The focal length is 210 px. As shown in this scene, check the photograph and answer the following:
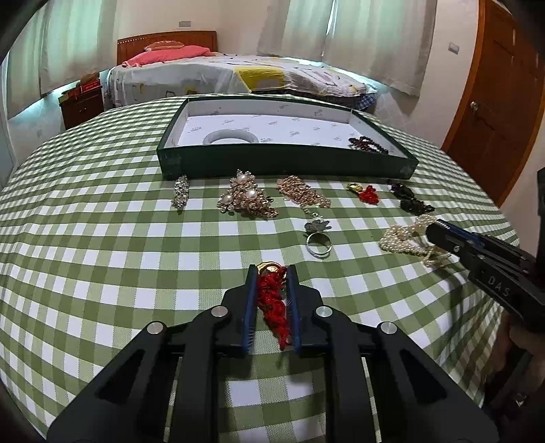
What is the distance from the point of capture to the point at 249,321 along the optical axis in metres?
0.075

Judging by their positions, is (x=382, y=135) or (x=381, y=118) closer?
(x=382, y=135)

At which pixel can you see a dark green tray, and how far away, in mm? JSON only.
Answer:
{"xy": [286, 163], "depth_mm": 205}

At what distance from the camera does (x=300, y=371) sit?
0.292ft

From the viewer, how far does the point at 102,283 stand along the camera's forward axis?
104mm

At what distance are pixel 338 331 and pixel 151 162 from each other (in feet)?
0.802

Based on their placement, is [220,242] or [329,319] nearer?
[329,319]

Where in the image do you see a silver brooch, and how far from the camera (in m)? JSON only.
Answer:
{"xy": [181, 194], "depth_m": 0.169}

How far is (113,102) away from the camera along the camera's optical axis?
1.337 metres

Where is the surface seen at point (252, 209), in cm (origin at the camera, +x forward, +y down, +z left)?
(16.5, -0.8, 1.6)

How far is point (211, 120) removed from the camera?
31.0 centimetres

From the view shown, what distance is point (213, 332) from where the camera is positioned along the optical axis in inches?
2.58

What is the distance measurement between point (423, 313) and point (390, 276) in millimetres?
43

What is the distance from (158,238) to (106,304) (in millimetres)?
64

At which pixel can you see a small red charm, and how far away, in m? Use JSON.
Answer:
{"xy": [366, 194], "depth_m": 0.206}

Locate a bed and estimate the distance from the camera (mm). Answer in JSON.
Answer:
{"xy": [238, 78], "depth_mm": 510}

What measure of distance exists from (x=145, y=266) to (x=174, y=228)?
3.9 centimetres

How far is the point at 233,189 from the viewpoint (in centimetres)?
17.2

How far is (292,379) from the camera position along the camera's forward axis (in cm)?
8.5

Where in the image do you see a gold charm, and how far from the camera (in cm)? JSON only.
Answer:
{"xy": [270, 300], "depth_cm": 11.2}

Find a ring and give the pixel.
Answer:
[318, 244]

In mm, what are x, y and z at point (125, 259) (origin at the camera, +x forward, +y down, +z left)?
(122, 29, 106)

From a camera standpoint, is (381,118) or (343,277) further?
(381,118)
